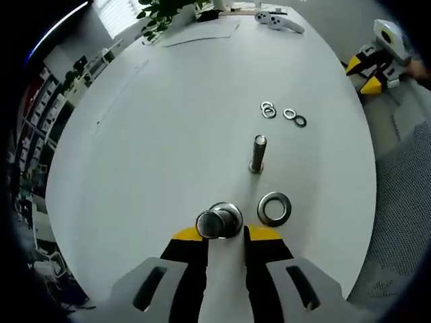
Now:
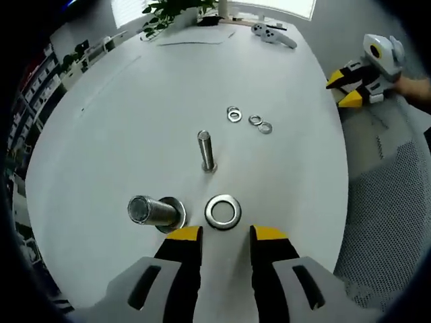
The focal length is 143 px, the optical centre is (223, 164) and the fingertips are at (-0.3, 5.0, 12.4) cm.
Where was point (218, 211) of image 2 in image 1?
[269, 209]
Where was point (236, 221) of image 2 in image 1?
[286, 217]
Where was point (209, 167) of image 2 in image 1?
[258, 169]
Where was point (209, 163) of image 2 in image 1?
[259, 164]
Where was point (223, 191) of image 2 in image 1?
[272, 189]
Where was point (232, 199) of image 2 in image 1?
[282, 196]
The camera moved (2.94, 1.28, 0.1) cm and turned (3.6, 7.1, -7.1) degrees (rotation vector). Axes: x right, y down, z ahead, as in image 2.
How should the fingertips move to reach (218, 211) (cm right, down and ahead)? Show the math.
Match in image 1: (269, 209)
Lens distortion: too large to triangulate
Estimated depth ≈ 13.6 cm
Right of the camera ≈ -0.5 cm
Down from the camera ≈ 4.7 cm
From the fingertips = (right, down, depth) - fingertips = (-0.5, 4.7, 13.6) - (-0.3, 5.0, 12.4) = (-0.2, -0.3, 1.2) cm
Is that point where the fingertips would close? maybe
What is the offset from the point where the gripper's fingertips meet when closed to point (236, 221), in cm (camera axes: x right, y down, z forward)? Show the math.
Match in image 1: (286, 217)
Lens distortion: too large to triangulate
Estimated depth ≈ 13.1 cm
Right of the camera ≈ 1.3 cm
Down from the camera ≈ 5.6 cm
From the fingertips = (right, down, depth) - fingertips = (1.3, 5.6, 13.1) - (-0.3, 5.0, 12.4) = (1.6, 0.6, 0.7) cm
Is that point where the fingertips would close? maybe
